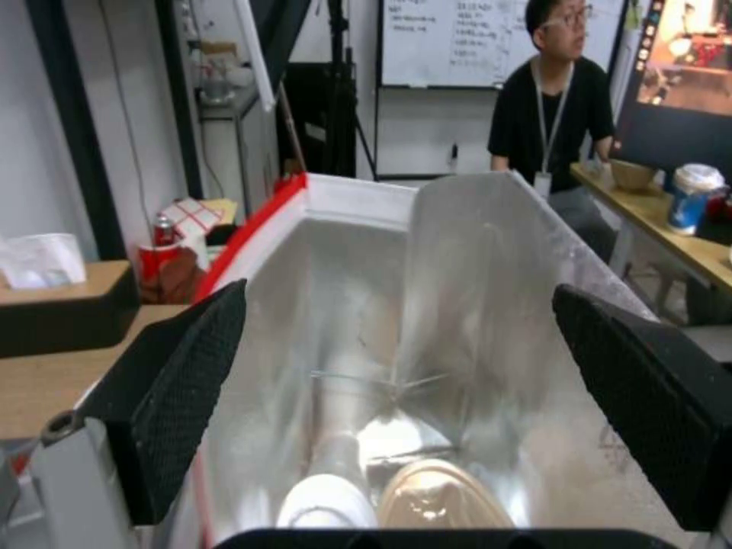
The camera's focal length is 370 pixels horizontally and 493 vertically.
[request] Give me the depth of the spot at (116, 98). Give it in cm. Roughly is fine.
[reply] 93 cm
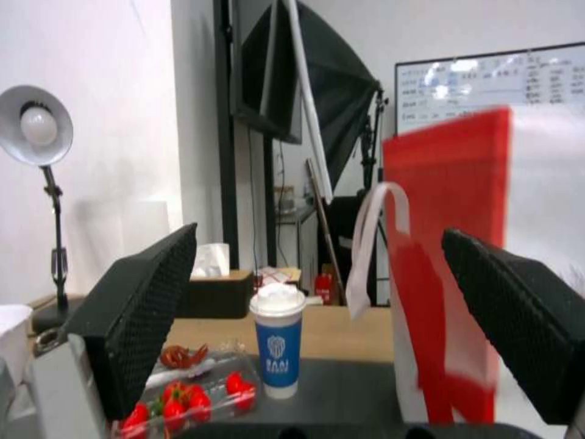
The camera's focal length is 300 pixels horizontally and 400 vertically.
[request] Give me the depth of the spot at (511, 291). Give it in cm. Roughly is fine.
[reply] 9 cm
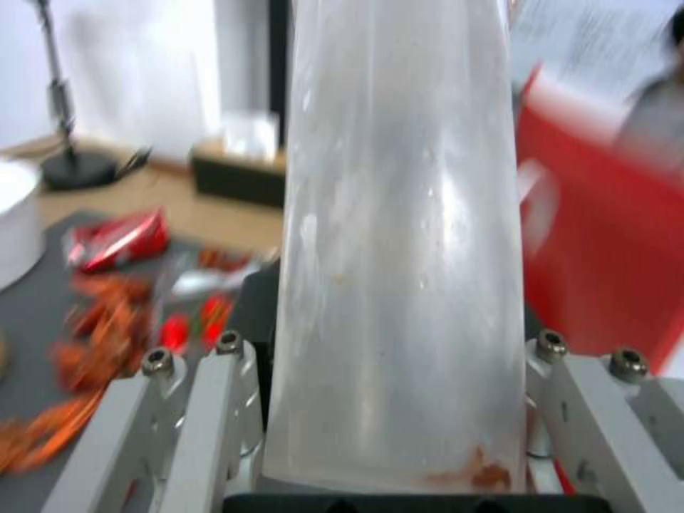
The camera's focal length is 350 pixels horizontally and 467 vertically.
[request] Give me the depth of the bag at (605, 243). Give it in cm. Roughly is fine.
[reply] 20 cm
